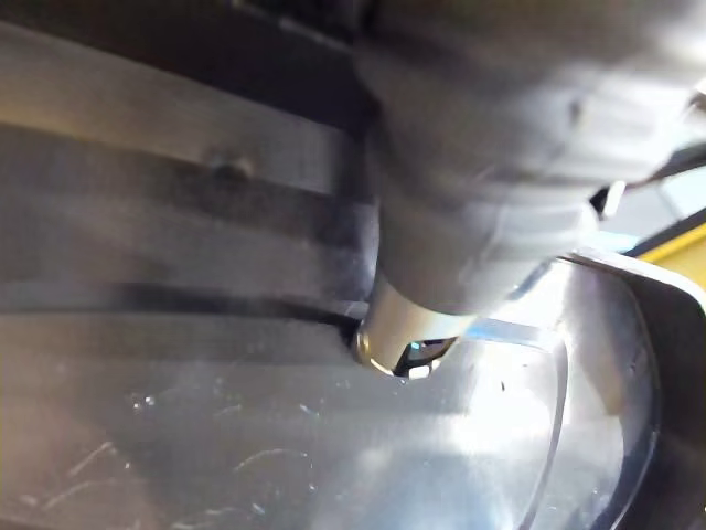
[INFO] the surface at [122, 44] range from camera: 11.5 cm
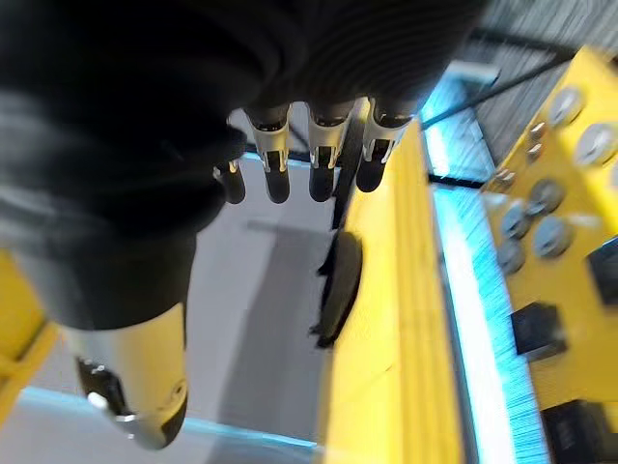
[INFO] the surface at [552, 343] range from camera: 55.6 cm
